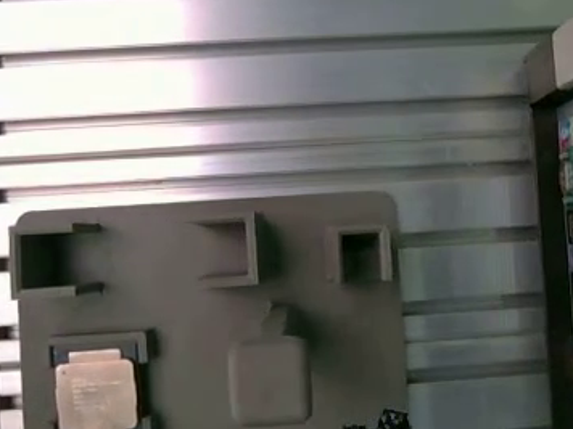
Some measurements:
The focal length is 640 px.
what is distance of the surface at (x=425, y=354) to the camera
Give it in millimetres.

371 millimetres

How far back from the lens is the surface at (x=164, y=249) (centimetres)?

37.1 centimetres

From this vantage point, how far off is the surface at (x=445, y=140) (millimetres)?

374 millimetres

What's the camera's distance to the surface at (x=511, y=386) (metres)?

0.369 metres

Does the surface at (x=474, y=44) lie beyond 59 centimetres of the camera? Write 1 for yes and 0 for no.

0

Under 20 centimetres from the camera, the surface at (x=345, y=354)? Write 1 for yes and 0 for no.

0

